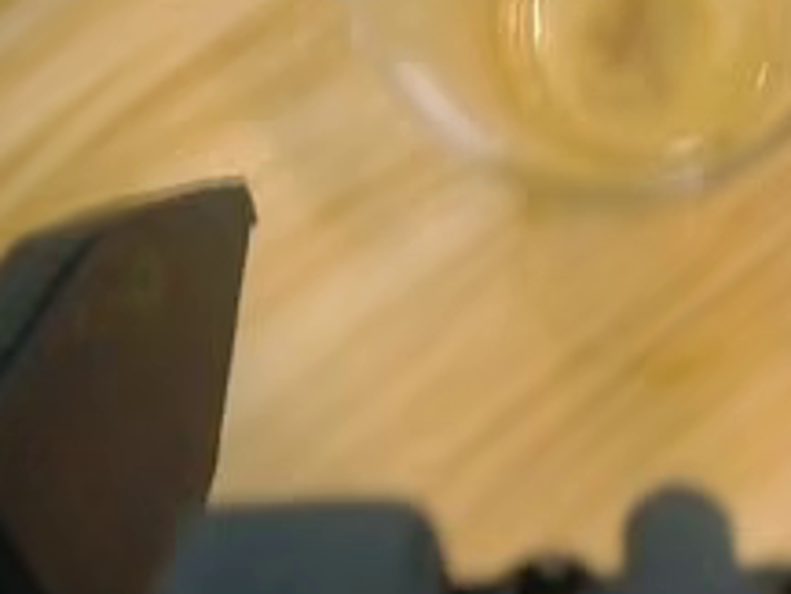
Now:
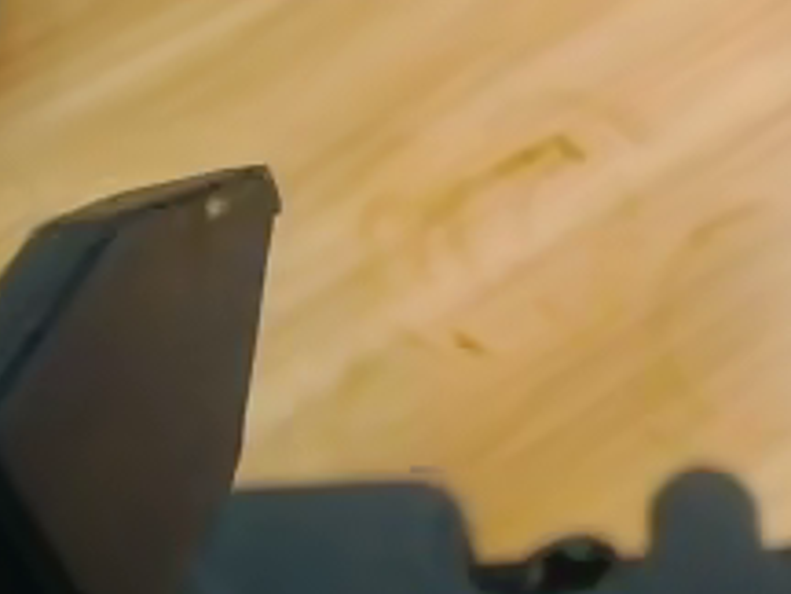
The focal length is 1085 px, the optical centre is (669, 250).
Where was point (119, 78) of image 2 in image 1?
out of view
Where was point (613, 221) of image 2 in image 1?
out of view
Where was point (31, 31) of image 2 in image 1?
out of view
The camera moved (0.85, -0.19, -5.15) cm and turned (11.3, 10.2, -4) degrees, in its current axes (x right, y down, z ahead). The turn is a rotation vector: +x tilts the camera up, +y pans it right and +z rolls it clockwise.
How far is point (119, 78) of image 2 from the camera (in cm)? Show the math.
Same point in image 1: out of view, so can't triangulate
Estimated depth ≈ 26.6 cm
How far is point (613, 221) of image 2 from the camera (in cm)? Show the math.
Same point in image 1: out of view, so can't triangulate
Estimated depth ≈ 27.7 cm
